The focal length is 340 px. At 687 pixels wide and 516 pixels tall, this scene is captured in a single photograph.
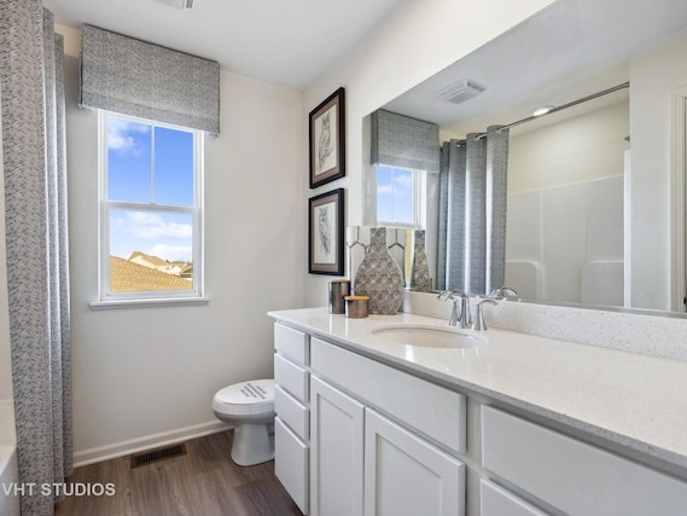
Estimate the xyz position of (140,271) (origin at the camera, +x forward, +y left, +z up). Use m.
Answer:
(2.11, 1.31, -0.08)

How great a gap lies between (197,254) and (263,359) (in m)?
0.90

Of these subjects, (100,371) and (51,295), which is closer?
(51,295)

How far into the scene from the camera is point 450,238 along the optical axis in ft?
5.14

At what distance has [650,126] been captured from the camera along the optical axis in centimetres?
97

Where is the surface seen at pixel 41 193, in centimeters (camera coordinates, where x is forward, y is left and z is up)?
(139, 130, 27)

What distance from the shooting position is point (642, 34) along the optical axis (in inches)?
39.1

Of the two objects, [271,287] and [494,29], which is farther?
[271,287]

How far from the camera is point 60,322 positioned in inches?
65.7

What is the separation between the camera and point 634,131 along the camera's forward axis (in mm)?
1001

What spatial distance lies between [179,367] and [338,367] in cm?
143

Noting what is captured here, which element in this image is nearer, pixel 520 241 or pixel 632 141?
pixel 632 141

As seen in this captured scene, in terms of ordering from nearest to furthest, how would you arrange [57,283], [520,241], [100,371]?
[520,241]
[57,283]
[100,371]

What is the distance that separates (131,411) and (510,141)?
97.5 inches

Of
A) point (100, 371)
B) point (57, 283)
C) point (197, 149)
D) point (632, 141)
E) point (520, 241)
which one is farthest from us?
point (197, 149)

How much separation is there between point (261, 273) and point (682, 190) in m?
2.17

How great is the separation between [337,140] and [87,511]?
7.69 feet

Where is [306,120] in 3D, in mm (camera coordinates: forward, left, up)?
(2624, 299, 1079)

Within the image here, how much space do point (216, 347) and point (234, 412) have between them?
59cm

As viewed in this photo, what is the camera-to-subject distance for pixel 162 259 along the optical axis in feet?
7.16

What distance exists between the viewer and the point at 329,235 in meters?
2.28

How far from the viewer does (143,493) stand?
5.39 ft

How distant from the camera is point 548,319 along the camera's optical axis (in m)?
1.19
